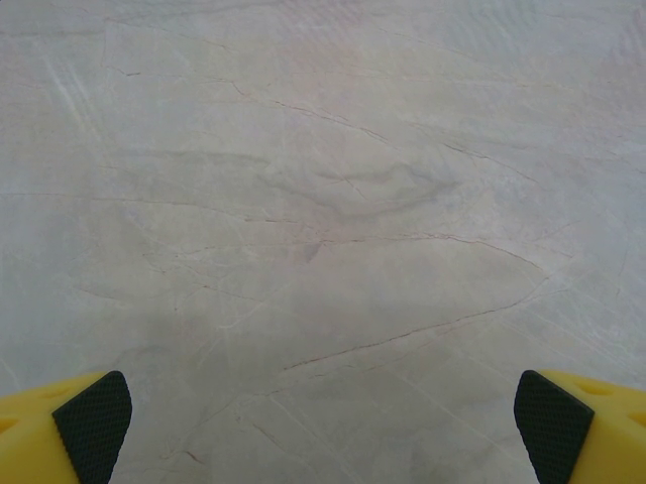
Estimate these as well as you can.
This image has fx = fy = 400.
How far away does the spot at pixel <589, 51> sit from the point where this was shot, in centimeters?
28.1 centimeters
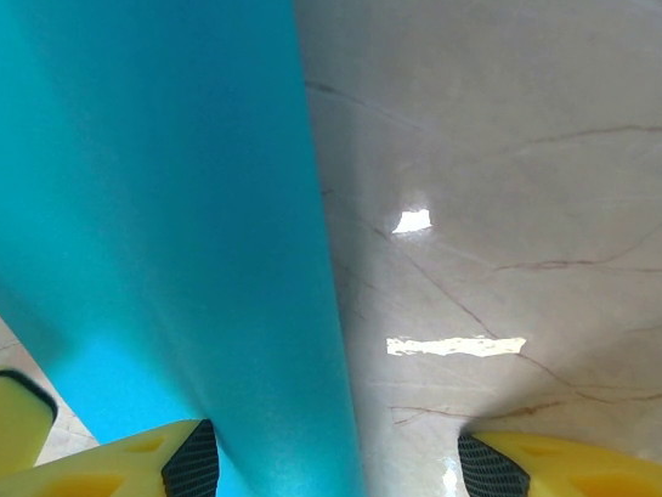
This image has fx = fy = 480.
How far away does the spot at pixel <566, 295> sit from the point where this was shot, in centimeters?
6.1 centimeters
